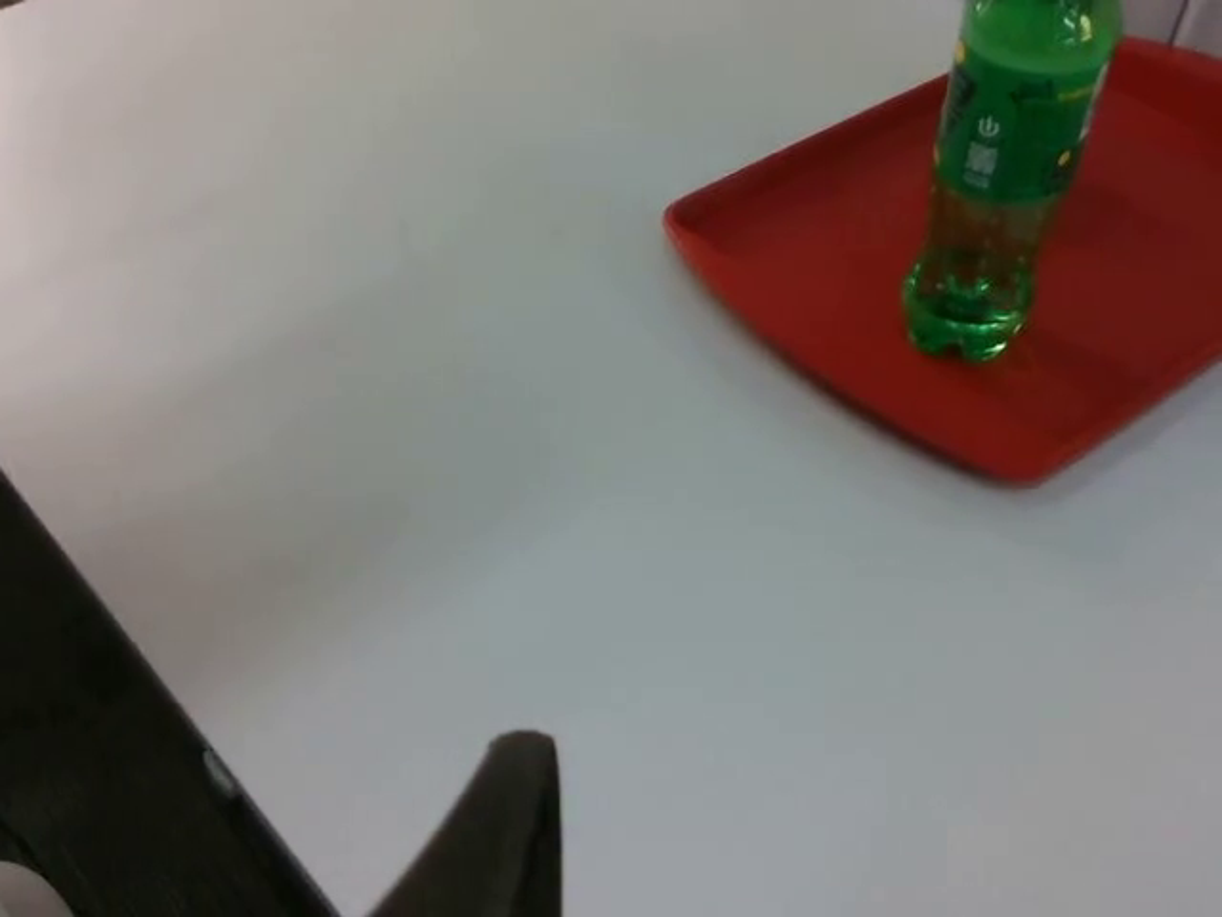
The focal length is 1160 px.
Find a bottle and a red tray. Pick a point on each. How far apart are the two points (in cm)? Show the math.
Bottle: at (1033, 58), depth ~ 46.3 cm
Red tray: at (804, 239), depth ~ 64.6 cm
Gap across the image ~ 6.7 cm
Depth gap = 64.6 - 46.3 = 18.3 cm
Distance = sqrt(gap across the image**2 + depth gap**2) = sqrt(6.7**2 + 18.3**2) = 19.5 cm
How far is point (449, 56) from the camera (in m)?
0.786
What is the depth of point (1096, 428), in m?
0.538
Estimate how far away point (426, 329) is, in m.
0.602
